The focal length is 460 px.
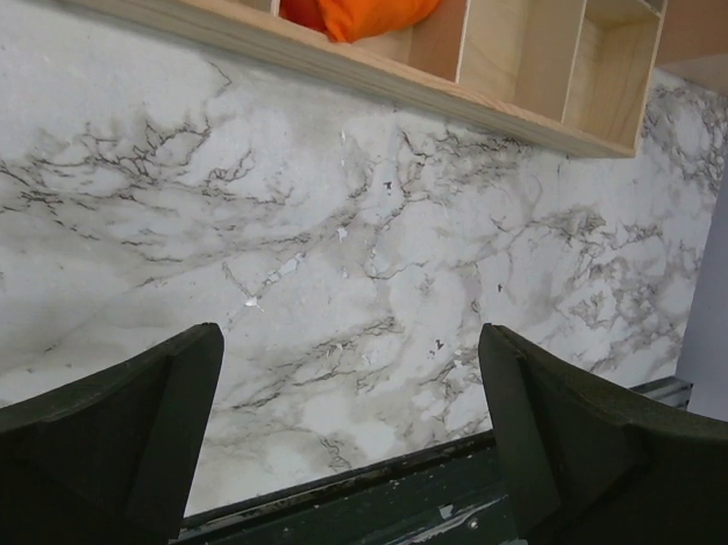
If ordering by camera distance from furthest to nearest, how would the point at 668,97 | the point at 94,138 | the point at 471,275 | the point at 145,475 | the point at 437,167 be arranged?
the point at 668,97
the point at 471,275
the point at 437,167
the point at 94,138
the point at 145,475

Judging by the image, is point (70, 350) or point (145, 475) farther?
point (70, 350)

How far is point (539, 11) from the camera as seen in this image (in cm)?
33.5

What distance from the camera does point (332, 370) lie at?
0.31 metres

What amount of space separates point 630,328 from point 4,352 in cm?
60.9

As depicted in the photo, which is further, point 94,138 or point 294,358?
point 294,358

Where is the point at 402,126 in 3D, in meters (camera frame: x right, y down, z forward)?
(0.026, -0.097, 0.303)

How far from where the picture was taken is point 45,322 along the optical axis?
0.690ft

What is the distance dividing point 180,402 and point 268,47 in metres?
0.17

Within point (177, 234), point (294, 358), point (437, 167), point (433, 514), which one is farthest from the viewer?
point (433, 514)

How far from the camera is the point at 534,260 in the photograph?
416 millimetres

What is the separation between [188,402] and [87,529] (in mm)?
44

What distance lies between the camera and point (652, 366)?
624 mm

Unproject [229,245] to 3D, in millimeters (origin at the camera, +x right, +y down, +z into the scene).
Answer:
(-74, -15, 253)

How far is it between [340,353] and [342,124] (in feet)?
0.49

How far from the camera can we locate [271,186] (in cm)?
26.0

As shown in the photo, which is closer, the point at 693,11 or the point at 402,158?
the point at 402,158

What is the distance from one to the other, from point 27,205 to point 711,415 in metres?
0.87

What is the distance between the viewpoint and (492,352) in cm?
13.5

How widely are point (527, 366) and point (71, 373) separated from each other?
8.47 inches

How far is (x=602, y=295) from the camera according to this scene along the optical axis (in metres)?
0.50

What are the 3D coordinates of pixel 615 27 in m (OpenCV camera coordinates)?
(0.219, -0.213, 0.391)

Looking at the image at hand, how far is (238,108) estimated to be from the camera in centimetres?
24.1
